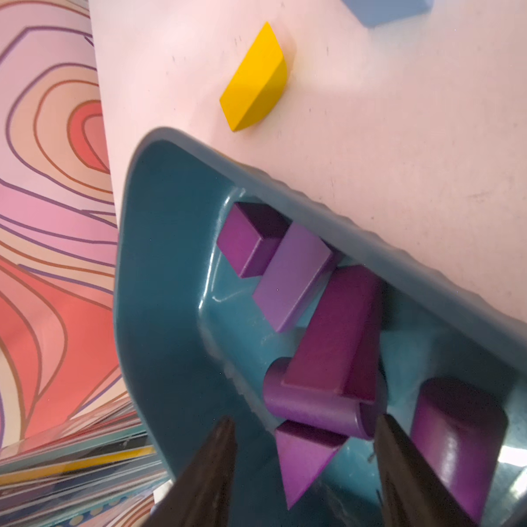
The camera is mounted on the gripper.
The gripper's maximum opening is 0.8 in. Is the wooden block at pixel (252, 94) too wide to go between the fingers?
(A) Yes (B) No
A
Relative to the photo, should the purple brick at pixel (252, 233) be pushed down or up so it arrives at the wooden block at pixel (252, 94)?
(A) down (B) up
B
